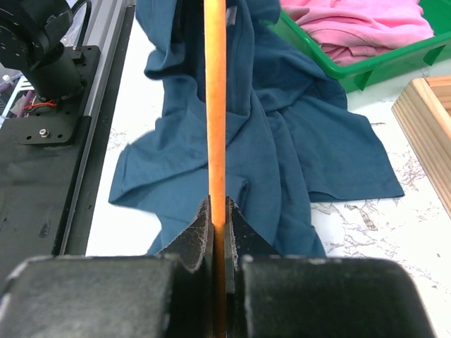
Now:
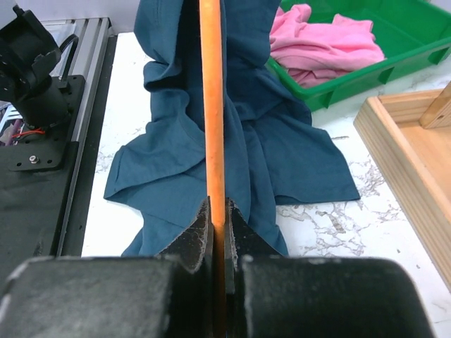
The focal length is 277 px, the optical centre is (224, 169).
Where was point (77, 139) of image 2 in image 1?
[89, 114]
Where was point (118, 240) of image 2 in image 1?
[128, 223]
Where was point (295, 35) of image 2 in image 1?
[331, 6]
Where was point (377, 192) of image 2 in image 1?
[416, 187]
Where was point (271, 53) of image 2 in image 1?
[303, 26]
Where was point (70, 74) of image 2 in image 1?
[84, 44]
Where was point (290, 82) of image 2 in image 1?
[324, 59]
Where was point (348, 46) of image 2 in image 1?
[392, 20]
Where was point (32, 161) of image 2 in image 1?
[42, 135]
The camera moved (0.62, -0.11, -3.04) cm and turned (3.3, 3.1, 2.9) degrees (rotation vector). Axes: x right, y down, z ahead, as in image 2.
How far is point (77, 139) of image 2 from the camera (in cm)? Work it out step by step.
Same point in image 1: (89, 114)
Lens distortion: small
Corrected for the turn = (89, 114) rotated by (-3.3, -3.1, -2.9) degrees = (69, 136)
Parallax in x = 69 − 77 = -8 px, too small to triangulate
Estimated depth ≈ 40.6 cm
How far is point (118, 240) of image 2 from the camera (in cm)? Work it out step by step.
Same point in image 1: (128, 223)
Lens distortion: small
Corrected for the turn = (128, 223) rotated by (-3.3, -3.1, -2.9) degrees = (113, 246)
Parallax in y = 246 − 240 = 6 px, too small to triangulate
Estimated depth ≈ 31.9 cm
